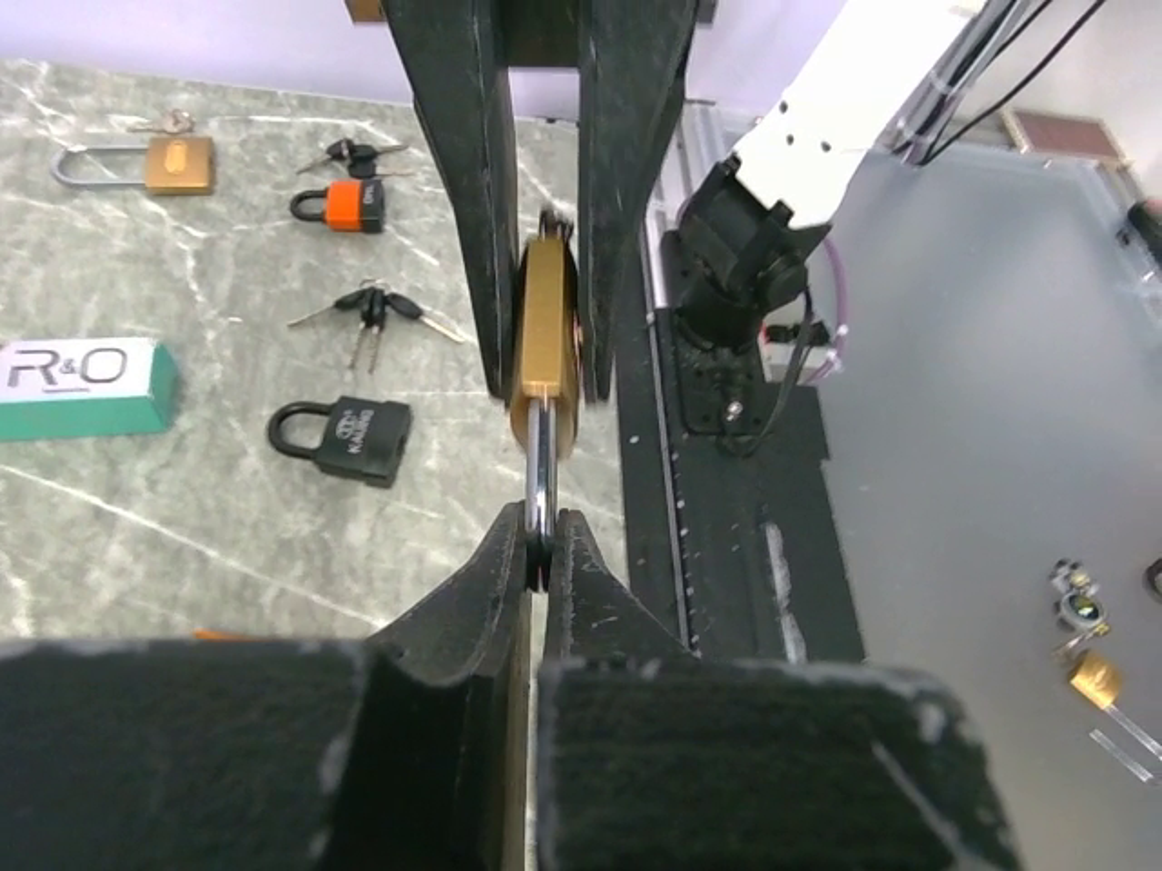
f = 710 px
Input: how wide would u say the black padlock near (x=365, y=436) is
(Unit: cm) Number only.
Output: 5.2
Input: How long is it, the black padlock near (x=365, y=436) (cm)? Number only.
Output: 9.3
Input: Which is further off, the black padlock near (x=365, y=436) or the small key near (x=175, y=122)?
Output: small key
